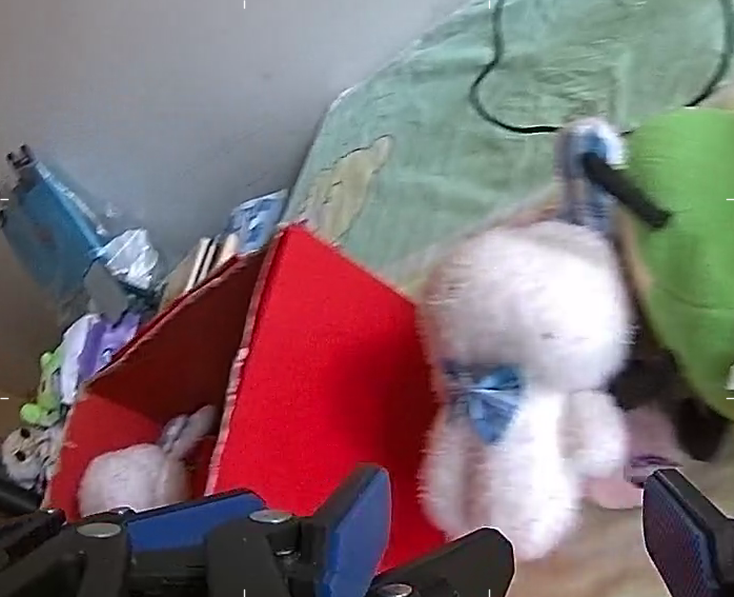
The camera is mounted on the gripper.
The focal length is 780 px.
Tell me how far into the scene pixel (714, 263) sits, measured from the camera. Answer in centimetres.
~23.0 cm

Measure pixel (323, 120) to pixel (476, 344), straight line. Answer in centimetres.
~68.7 cm

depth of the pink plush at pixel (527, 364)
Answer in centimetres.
~25.7 cm

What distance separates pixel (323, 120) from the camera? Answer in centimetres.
~90.7 cm

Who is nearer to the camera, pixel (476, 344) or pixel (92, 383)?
Pixel (476, 344)

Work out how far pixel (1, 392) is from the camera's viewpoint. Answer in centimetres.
~145.6 cm

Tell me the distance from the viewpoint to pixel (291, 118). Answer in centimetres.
~91.4 cm

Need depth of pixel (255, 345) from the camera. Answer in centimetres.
~32.9 cm

